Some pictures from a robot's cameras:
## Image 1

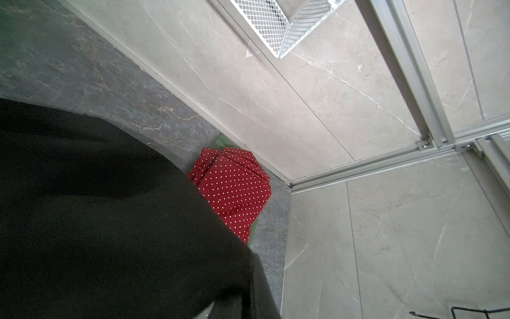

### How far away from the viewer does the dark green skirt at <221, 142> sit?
50.4 centimeters

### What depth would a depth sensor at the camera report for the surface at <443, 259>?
35.0 centimeters

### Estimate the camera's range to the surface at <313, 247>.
56.0 centimeters

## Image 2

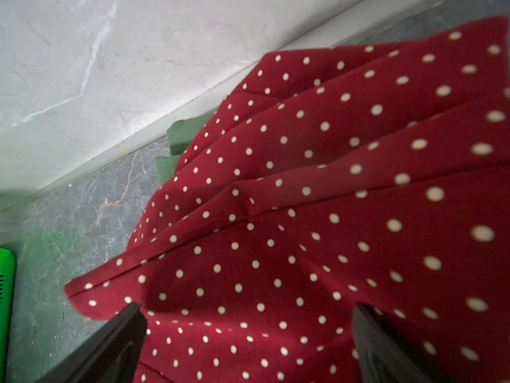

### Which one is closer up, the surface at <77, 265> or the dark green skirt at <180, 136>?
The dark green skirt at <180, 136>

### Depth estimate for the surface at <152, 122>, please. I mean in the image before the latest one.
40.6 centimeters

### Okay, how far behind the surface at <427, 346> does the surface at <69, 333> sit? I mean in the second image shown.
19.8 centimeters

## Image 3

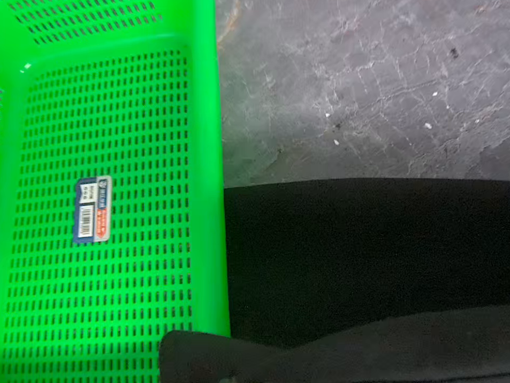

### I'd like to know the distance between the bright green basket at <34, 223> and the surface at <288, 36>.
28.4 centimeters

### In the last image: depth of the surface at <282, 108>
31.9 centimeters

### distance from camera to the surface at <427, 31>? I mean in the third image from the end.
28.5 centimeters

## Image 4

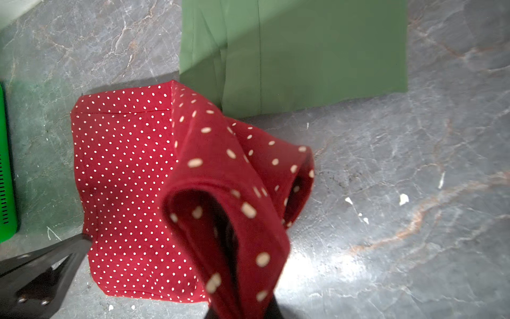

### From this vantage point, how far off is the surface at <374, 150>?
17.8 centimeters

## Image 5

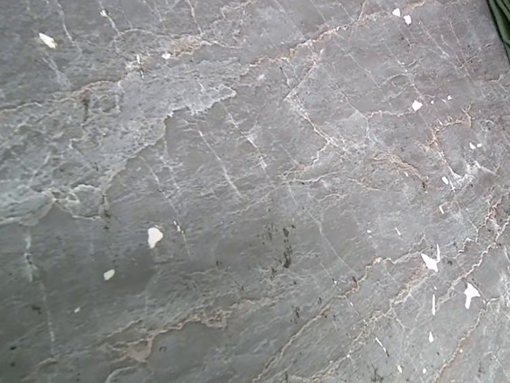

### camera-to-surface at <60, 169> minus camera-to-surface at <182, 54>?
-2.9 centimeters

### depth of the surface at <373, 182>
18.9 centimeters

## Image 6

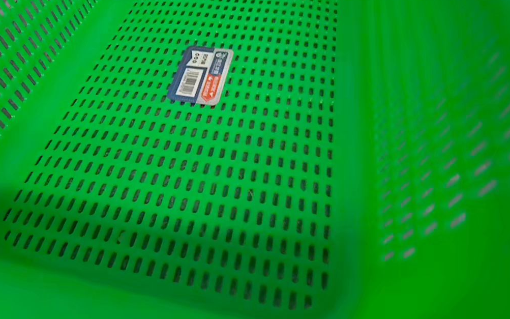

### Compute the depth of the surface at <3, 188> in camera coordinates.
16.8 centimeters

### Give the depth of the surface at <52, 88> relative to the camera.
21.5 centimeters

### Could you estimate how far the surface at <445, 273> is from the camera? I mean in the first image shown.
34.0 centimeters

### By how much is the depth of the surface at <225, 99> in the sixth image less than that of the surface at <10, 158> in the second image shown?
6.1 centimeters

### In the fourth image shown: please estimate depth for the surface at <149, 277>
24.5 centimeters

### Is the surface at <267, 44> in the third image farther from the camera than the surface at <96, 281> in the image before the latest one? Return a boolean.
True

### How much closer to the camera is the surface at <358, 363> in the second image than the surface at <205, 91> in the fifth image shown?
9.0 centimeters

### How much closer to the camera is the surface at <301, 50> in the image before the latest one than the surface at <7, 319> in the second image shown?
17.1 centimeters

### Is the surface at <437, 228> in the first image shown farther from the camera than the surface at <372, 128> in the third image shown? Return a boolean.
True

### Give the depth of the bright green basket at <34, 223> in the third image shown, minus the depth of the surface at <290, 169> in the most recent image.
13.1 centimeters

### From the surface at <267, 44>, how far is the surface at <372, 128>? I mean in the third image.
12.2 centimeters

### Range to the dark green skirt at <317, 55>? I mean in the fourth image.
17.3 centimeters

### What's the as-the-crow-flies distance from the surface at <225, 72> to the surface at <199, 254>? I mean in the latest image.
12.5 centimeters

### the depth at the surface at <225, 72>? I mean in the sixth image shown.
23.8 centimeters

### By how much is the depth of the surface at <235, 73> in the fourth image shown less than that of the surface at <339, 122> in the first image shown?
25.9 centimeters

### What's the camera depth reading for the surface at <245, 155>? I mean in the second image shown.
11.5 centimeters

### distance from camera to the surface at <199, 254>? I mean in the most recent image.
16.1 centimeters

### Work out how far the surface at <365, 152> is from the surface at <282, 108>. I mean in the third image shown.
7.9 centimeters

